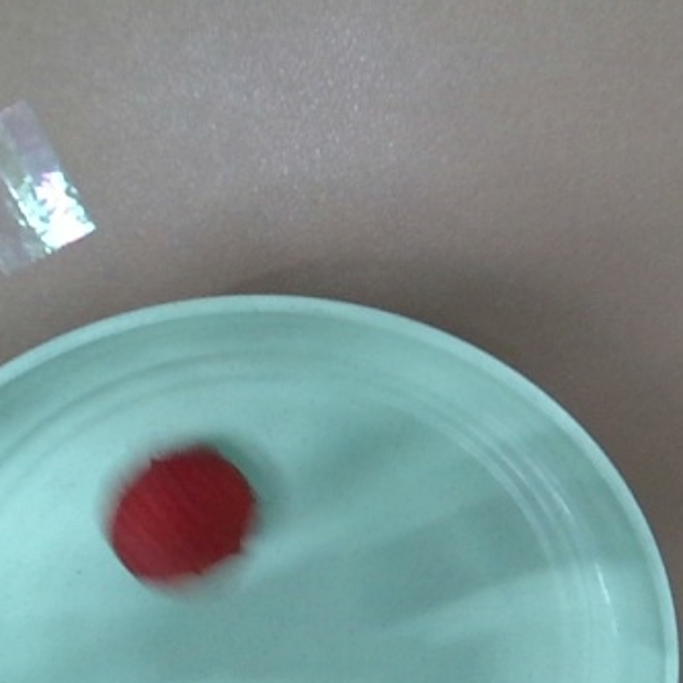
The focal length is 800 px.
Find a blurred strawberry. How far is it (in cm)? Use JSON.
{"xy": [183, 519], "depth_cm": 17.1}
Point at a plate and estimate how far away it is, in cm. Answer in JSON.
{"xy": [569, 499], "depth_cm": 18.7}
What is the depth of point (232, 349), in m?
0.174
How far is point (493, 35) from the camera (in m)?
0.174
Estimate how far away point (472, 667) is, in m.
0.208
